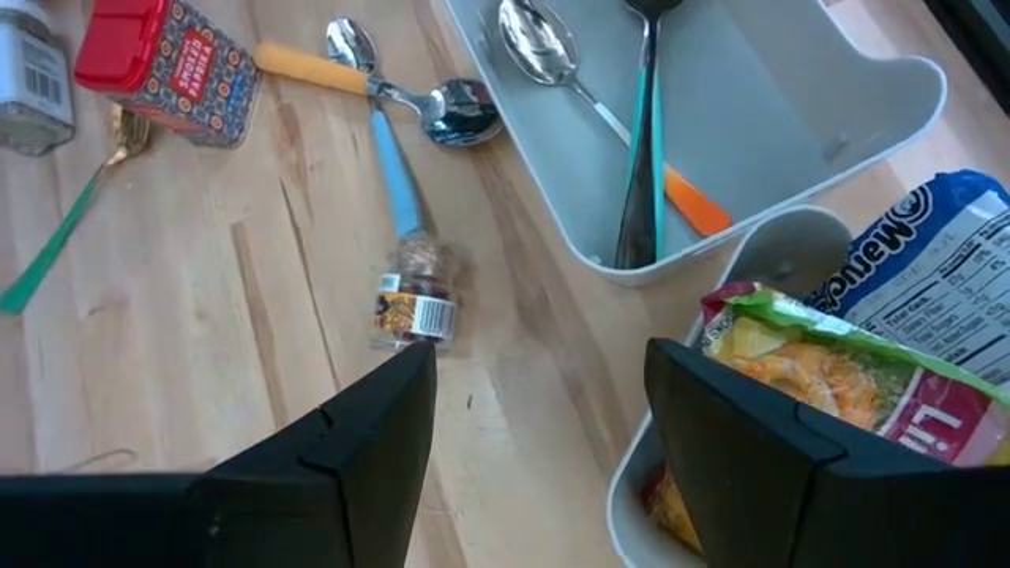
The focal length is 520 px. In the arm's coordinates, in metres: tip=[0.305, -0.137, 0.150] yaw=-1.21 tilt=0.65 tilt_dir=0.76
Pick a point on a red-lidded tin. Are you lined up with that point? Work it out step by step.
Red-lidded tin: pixel (166, 63)
Where the gripper would land if it went straight down: (613, 386)
Offset right in the picture ≈ -0.227 m
Offset up in the picture ≈ 0.173 m
Picture right, in the arm's axes = (cos(yaw), sin(yaw)) = (cos(-1.21), sin(-1.21)) = (0.353, -0.936)
Picture up, in the arm's axes = (-sin(yaw), cos(yaw)) = (0.936, 0.353)
Move = offset right · picture right + offset up · picture up = -0.227 · (0.353, -0.936) + 0.173 · (0.936, 0.353) = (0.082, 0.274) m
New position = tip + move = (0.305, -0.137) + (0.082, 0.274) = (0.387, 0.137) m
Distance to move = √(0.082² + 0.274²) = 0.286 m
Lined up (within 0.02 m)? 0.286 ≥ 0.02, so no
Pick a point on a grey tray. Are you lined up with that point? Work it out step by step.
Grey tray: pixel (789, 109)
Where the gripper would land if it went straight down: (613, 386)
Offset right in the picture ≈ 0.094 m
Offset up in the picture ≈ 0.132 m
Picture right, in the arm's axes = (cos(yaw), sin(yaw)) = (cos(-1.21), sin(-1.21)) = (0.353, -0.936)
Picture up, in the arm's axes = (-sin(yaw), cos(yaw)) = (0.936, 0.353)
Move = offset right · picture right + offset up · picture up = 0.094 · (0.353, -0.936) + 0.132 · (0.936, 0.353) = (0.157, -0.041) m
New position = tip + move = (0.305, -0.137) + (0.157, -0.041) = (0.462, -0.178) m
Distance to move = √(0.157² + (-0.041)²) = 0.162 m
Lined up (within 0.02 m)? 0.162 ≥ 0.02, so no
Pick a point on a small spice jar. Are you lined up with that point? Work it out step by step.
Small spice jar: pixel (414, 303)
Where the gripper would land if it went straight down: (613, 386)
Offset right in the picture ≈ -0.087 m
Offset up in the picture ≈ 0.037 m
Picture right, in the arm's axes = (cos(yaw), sin(yaw)) = (cos(-1.21), sin(-1.21)) = (0.353, -0.936)
Picture up, in the arm's axes = (-sin(yaw), cos(yaw)) = (0.936, 0.353)
Move = offset right · picture right + offset up · picture up = -0.087 · (0.353, -0.936) + 0.037 · (0.936, 0.353) = (0.004, 0.094) m
New position = tip + move = (0.305, -0.137) + (0.004, 0.094) = (0.309, -0.043) m
Distance to move = √(0.004² + 0.094²) = 0.094 m
Lined up (within 0.02 m)? 0.094 ≥ 0.02, so no
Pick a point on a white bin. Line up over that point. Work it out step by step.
White bin: pixel (758, 259)
Where the gripper would land if it went straight down: (613, 386)
Offset right in the picture ≈ 0.060 m
Offset up in the picture ≈ 0.042 m
Picture right, in the arm's axes = (cos(yaw), sin(yaw)) = (cos(-1.21), sin(-1.21)) = (0.353, -0.936)
Picture up, in the arm's axes = (-sin(yaw), cos(yaw)) = (0.936, 0.353)
Move = offset right · picture right + offset up · picture up = 0.060 · (0.353, -0.936) + 0.042 · (0.936, 0.353) = (0.060, -0.041) m
New position = tip + move = (0.305, -0.137) + (0.060, -0.041) = (0.365, -0.178) m
Distance to move = √(0.060² + (-0.041)²) = 0.073 m
Lined up before the move (within 0.02 m)? 0.073 ≥ 0.02, so no
